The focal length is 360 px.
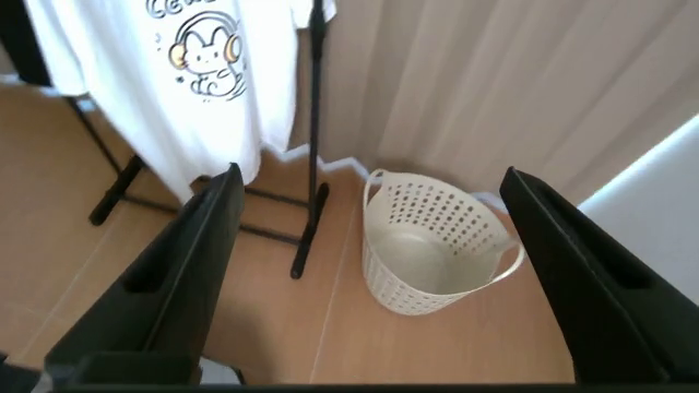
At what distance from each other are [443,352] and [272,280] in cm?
58.1

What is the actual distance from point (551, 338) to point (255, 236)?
103.1 cm

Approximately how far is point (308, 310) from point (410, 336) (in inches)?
12.89

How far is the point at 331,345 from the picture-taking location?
1.06m

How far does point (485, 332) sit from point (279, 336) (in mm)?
653

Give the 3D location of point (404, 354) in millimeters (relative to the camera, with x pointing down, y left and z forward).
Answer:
(485, -180, 1069)

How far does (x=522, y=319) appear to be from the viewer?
1.16 metres

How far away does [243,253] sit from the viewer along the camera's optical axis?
117.1 centimetres

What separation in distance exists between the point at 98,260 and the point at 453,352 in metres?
1.14

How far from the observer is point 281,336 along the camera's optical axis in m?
1.06

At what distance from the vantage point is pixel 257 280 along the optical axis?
1.14 meters

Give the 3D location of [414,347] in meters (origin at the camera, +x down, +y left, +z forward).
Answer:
(0.470, -0.212, 1.082)

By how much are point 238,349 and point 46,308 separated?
1.859 ft

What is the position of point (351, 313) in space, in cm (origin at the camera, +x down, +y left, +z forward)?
(37.5, -1.8, 111.5)

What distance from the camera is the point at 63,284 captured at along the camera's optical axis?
1050mm

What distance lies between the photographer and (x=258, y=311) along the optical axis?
1.09 metres

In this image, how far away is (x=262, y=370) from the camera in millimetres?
1009

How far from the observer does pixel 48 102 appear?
1373mm
